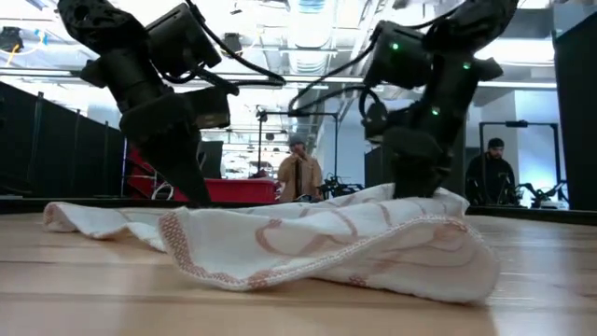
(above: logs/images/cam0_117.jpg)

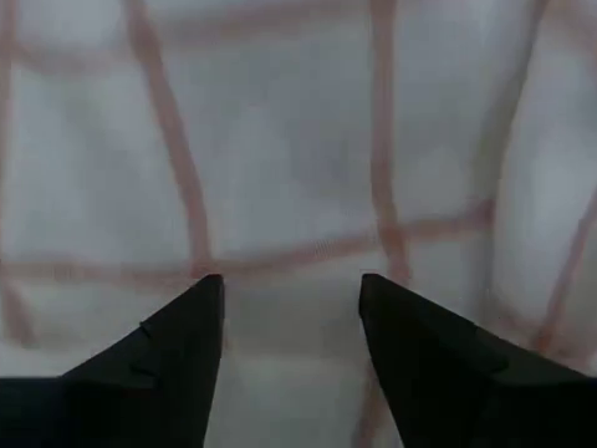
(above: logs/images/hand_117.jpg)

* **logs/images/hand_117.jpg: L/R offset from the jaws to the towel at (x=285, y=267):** 0.2 cm left
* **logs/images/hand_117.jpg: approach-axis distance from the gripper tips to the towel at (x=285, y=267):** 0.9 cm
